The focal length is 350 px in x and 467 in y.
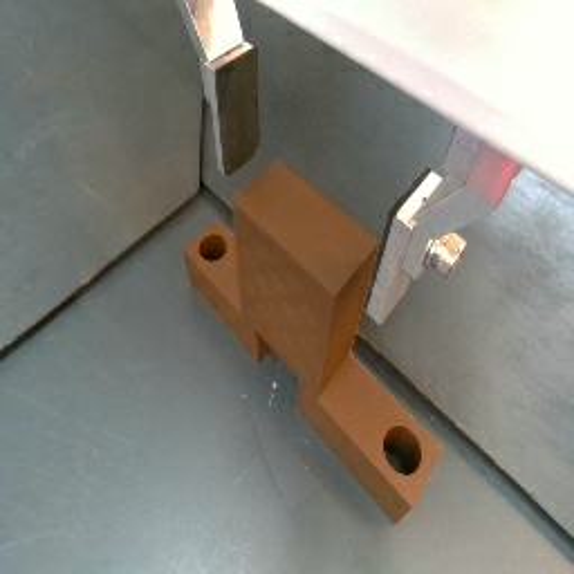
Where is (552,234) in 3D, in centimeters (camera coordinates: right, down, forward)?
(14.9, -2.3, 19.0)

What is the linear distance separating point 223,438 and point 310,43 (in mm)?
213

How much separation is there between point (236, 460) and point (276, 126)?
0.602 feet

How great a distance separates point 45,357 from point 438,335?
0.832 ft

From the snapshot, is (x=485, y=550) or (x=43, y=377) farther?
(x=43, y=377)

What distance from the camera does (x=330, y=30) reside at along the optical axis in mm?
79

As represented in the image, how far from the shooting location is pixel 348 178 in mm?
243

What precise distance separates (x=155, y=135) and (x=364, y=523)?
0.826 feet

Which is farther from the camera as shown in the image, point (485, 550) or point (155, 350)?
point (155, 350)

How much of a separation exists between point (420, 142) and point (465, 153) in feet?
0.464

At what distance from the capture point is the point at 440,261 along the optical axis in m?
0.112

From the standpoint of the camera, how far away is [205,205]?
0.304 metres

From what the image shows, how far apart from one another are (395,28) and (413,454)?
0.164 metres

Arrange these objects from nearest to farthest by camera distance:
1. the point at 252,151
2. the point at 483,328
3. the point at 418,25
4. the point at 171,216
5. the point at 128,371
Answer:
the point at 418,25 < the point at 252,151 < the point at 483,328 < the point at 128,371 < the point at 171,216

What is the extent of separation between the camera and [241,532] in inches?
7.33

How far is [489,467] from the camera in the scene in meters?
0.206

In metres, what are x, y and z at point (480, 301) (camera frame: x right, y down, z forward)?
(0.118, 0.005, 0.206)

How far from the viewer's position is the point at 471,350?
207 millimetres

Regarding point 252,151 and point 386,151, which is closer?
point 252,151

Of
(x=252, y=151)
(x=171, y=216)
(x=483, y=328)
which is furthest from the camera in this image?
(x=171, y=216)

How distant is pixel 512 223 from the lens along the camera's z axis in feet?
0.652

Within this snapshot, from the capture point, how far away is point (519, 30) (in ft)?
0.198

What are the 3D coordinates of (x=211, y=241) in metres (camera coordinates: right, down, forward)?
(-0.048, -0.026, 0.249)
